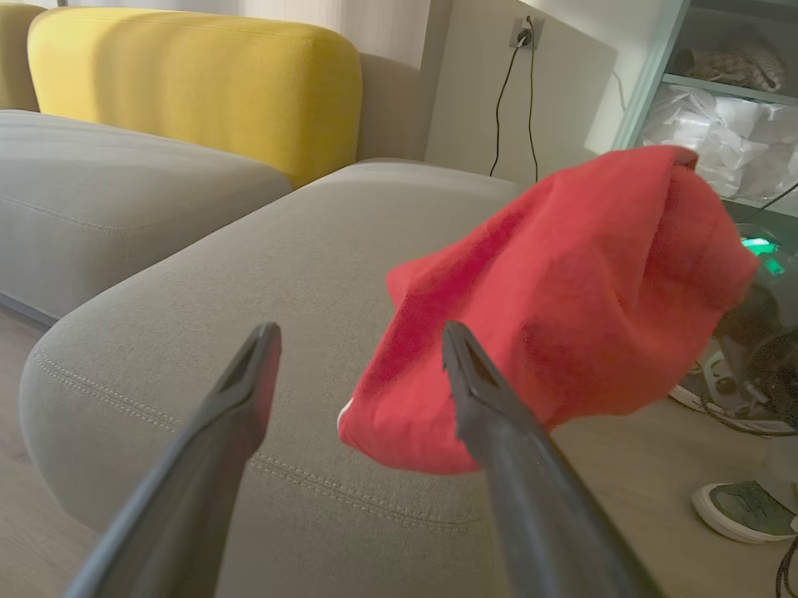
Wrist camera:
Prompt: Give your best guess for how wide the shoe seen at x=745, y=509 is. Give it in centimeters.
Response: 10

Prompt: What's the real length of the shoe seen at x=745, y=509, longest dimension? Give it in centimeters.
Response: 15

